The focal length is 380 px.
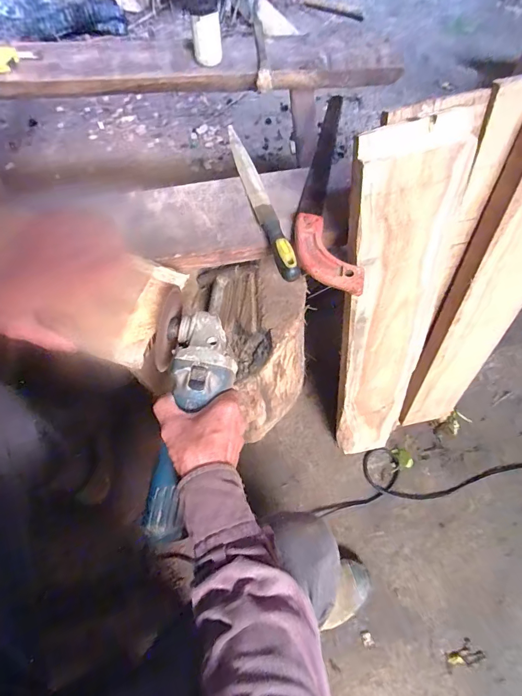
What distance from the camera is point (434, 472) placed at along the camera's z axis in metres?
0.86

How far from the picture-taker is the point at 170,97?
141.1 centimetres

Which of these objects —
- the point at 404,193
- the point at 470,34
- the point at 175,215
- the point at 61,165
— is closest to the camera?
the point at 404,193

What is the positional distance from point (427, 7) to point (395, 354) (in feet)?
7.21

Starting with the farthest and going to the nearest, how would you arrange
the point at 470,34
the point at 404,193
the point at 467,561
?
1. the point at 470,34
2. the point at 467,561
3. the point at 404,193

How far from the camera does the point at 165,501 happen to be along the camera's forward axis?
39.9cm

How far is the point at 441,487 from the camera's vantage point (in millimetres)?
843

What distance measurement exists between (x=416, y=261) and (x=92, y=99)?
56.22 inches

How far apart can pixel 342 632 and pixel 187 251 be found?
0.78m

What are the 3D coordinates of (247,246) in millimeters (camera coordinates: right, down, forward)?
(-20, -145, 536)

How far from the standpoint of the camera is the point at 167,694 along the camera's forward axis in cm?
34.1

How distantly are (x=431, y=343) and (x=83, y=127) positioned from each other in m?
1.43

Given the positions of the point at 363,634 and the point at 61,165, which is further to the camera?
the point at 61,165

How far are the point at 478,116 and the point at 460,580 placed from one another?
2.744 feet

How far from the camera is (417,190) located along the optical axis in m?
0.46

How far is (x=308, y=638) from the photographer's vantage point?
297 millimetres

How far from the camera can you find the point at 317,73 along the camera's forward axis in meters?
0.76

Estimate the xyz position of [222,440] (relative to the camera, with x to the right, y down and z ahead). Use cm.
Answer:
(-4.0, 9.5, 38.8)

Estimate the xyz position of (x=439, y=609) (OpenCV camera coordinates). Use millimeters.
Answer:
(356, 522, 750)

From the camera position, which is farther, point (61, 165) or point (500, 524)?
point (61, 165)

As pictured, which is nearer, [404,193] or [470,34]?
[404,193]

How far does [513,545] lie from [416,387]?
40.1 cm

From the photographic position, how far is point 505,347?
39.97 inches
